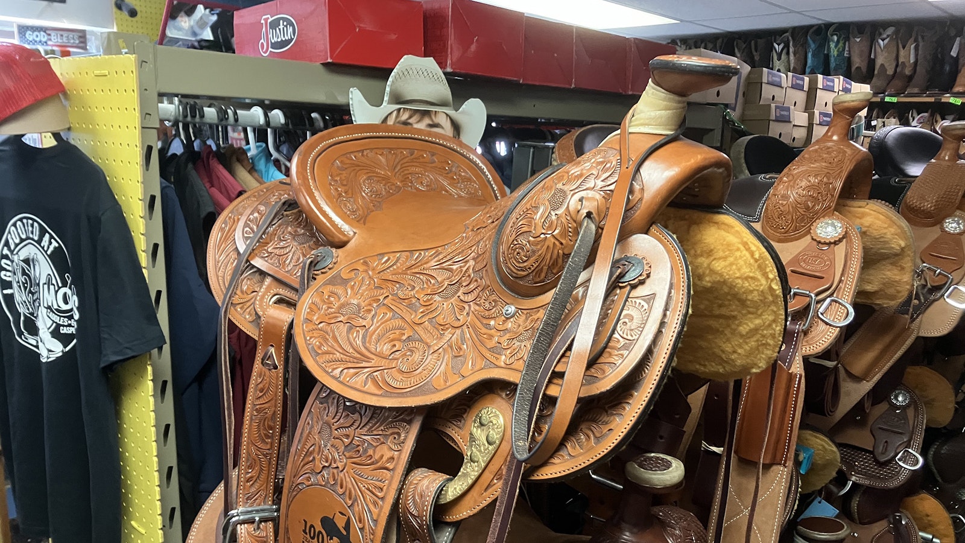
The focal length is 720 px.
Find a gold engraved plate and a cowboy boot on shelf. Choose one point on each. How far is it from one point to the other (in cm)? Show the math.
Gold engraved plate: pixel (476, 452), depth ≈ 80.6 cm
Cowboy boot on shelf: pixel (945, 60), depth ≈ 308.8 cm
Gap across the image ≈ 227.4 cm
Depth gap = 308.8 - 80.6 = 228.2 cm
Straight-line distance = sqrt(gap across the image^2 + depth gap^2) = sqrt(227.4^2 + 228.2^2) = 322.2 cm
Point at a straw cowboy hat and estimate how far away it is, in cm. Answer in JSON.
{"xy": [421, 96], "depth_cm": 136.8}
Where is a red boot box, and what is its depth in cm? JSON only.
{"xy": [548, 53], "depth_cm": 159.5}
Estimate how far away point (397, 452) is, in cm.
85.1
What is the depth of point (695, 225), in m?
0.847
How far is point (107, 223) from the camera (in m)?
1.149
